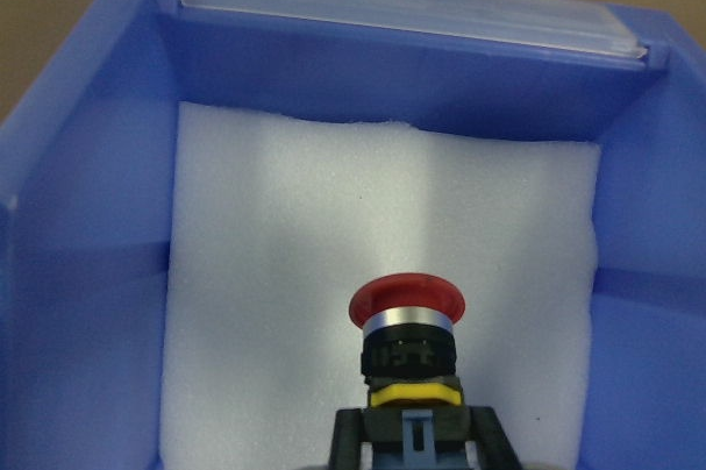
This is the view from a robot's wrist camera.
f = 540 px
- What planar nudge makes the fingers point straight at the red-capped button? Measure in centimetres. Roughly is fine. Format: JSON Count right and up as positive.
- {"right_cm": 0, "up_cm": 5}
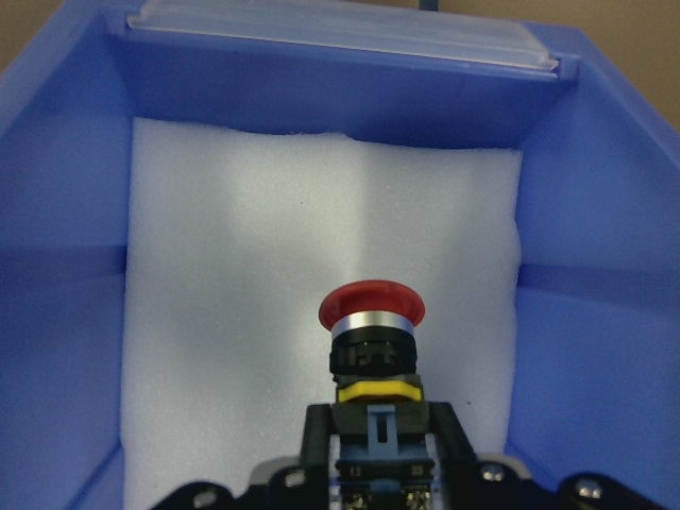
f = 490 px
- What planar nudge makes the fingers point straight at the red-capped button? Measure in centimetres. Roughly is fine. Format: JSON Count right and up as positive.
- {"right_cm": 0, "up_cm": 5}
